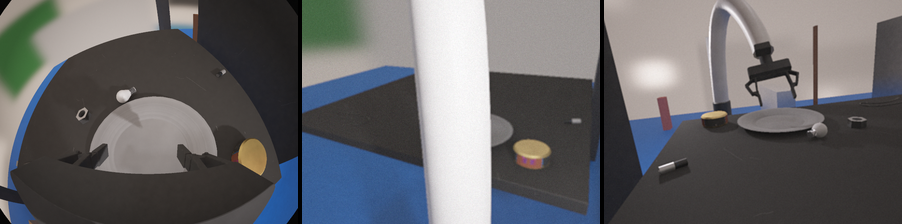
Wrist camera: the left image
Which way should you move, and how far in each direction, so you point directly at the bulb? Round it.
5 centimeters left / 10 centimeters up
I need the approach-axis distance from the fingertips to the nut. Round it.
roughly 11 centimeters
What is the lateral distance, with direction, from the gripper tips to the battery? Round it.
24 centimeters right
